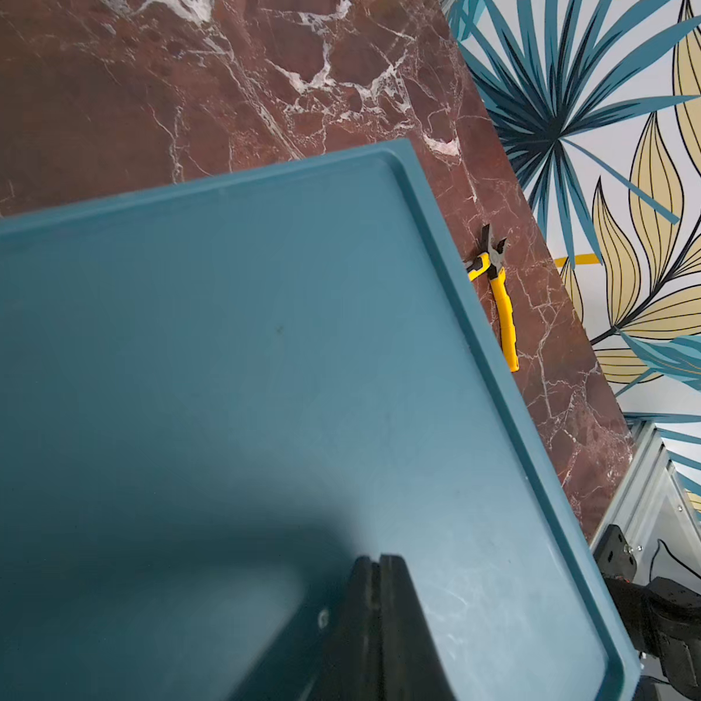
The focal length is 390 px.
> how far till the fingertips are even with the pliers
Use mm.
About 417 mm.
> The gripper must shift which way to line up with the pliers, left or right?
Right.
